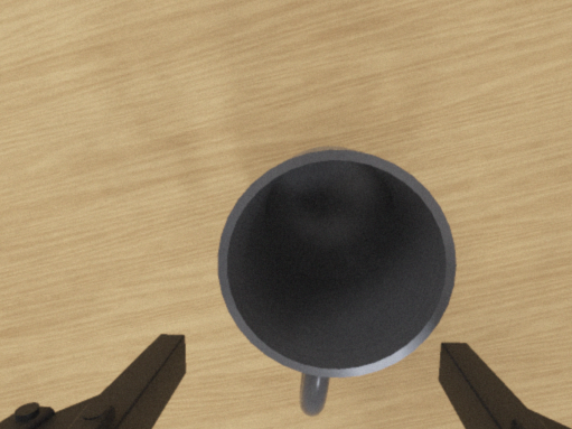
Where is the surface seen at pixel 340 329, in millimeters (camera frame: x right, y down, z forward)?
(22, 45, 146)

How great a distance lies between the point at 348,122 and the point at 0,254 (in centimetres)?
20.6

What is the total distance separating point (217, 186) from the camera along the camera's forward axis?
199mm

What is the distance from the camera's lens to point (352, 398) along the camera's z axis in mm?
216

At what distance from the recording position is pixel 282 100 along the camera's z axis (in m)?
0.187

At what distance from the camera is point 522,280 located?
0.193 metres

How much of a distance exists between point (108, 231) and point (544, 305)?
24.0 cm

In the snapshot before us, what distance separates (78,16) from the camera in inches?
7.44

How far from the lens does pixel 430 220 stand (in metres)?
0.117

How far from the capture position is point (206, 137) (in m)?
0.195

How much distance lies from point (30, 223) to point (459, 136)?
233mm

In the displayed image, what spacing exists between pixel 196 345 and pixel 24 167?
134mm

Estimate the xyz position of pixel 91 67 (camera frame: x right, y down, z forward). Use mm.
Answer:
(-98, -74, 193)

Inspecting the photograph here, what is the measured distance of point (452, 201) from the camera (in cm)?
18.9
